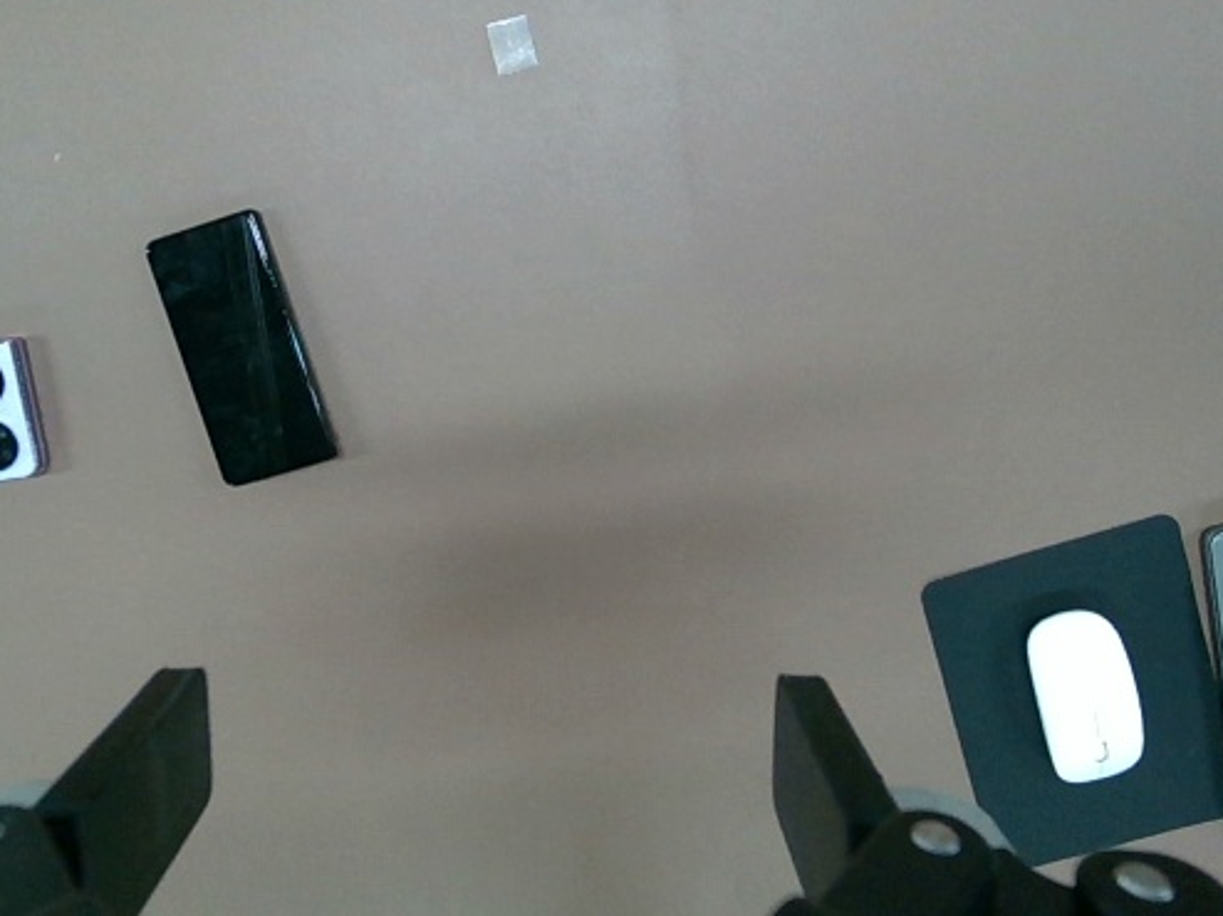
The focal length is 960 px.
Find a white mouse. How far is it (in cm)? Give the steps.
Pixel: (1088, 704)
Endpoints: (1067, 613), (1105, 777)
Apparent size = sqrt((1105 - 1067)^2 + (777 - 613)^2) = 168 px
True size ≈ 10.6 cm
Depth = focal length * true size / apparent size = 960 * 10.6 / 168 = 60.6 cm
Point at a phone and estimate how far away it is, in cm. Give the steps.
Pixel: (219, 278)
Endpoints: (201, 226), (282, 471)
Apparent size = sqrt((282 - 201)^2 + (471 - 226)^2) = 258 px
True size ≈ 15.3 cm
Depth = focal length * true size / apparent size = 960 * 15.3 / 258 = 56.9 cm
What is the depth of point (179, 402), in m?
0.59
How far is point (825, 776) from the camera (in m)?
0.12
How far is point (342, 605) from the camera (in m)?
0.60
